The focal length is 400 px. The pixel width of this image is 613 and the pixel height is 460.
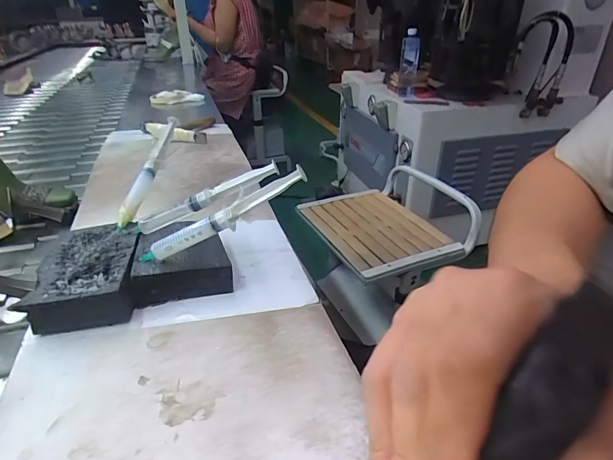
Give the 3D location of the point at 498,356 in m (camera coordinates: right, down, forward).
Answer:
(0.066, 0.043, 0.137)

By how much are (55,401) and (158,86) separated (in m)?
1.830

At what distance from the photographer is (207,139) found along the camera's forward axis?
782 millimetres

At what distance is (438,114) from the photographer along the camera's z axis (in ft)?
4.448

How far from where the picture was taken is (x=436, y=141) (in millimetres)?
1399

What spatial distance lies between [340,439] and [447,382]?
144mm

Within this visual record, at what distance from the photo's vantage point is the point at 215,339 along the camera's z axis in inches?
12.84

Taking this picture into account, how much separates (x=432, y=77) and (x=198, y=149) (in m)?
1.140

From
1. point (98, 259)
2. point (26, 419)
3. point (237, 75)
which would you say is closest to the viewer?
point (26, 419)

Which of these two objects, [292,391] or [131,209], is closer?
[292,391]

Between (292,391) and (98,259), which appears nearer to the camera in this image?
(292,391)

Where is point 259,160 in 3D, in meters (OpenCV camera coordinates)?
(-0.304, -0.446, 2.561)

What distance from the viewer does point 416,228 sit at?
1.057 metres

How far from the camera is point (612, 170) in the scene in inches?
12.18

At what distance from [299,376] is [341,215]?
811 millimetres

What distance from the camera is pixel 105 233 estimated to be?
0.415 meters

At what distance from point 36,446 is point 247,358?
0.141 m

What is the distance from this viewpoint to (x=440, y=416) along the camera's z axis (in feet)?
0.450

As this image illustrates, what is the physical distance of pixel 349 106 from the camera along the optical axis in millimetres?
1862

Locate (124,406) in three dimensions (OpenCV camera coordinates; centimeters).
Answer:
(-12.5, 12.1, 27.3)

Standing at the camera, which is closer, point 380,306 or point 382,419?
point 382,419

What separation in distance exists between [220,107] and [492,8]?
5.026ft

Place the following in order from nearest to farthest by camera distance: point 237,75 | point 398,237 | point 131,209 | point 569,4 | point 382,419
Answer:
1. point 382,419
2. point 131,209
3. point 398,237
4. point 569,4
5. point 237,75
